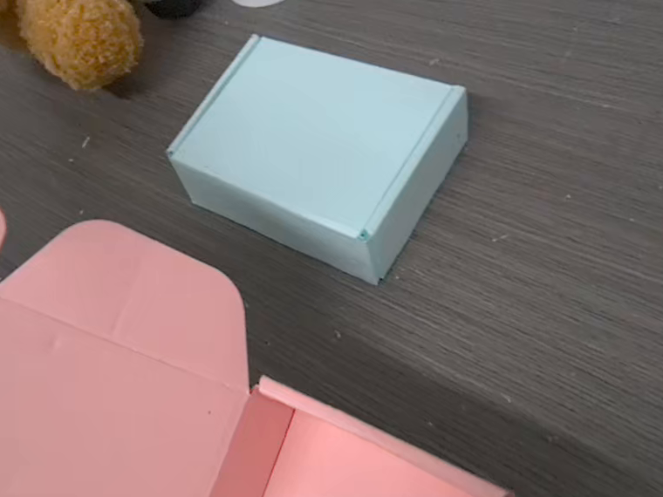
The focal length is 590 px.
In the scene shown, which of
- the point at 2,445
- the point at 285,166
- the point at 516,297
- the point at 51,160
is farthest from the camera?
the point at 51,160

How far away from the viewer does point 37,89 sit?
1.716 ft

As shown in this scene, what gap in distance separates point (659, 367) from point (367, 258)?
145 mm

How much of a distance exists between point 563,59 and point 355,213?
17.5 cm

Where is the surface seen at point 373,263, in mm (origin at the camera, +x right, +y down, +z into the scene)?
(21, 9, 311)

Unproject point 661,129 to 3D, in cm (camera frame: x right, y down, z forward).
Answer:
(18.0, -5.9, 33.1)

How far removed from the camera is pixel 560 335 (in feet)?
0.939

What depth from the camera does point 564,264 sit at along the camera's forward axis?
0.999ft

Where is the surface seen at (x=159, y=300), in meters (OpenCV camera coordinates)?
(-0.063, 0.018, 0.209)

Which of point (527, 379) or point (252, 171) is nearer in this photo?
point (527, 379)

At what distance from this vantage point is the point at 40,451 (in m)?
0.195

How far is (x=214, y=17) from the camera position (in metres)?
0.503

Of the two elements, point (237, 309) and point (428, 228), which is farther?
point (428, 228)

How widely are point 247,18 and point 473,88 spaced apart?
205mm

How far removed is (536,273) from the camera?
306 millimetres

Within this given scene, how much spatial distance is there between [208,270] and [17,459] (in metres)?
0.089

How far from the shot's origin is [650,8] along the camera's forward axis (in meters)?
0.379

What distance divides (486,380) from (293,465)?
101mm

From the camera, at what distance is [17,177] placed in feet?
1.534

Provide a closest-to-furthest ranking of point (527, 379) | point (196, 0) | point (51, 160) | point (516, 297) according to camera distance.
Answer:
point (527, 379)
point (516, 297)
point (51, 160)
point (196, 0)

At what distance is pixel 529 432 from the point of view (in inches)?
10.48

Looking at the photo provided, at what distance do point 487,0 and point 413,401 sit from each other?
27.6 cm
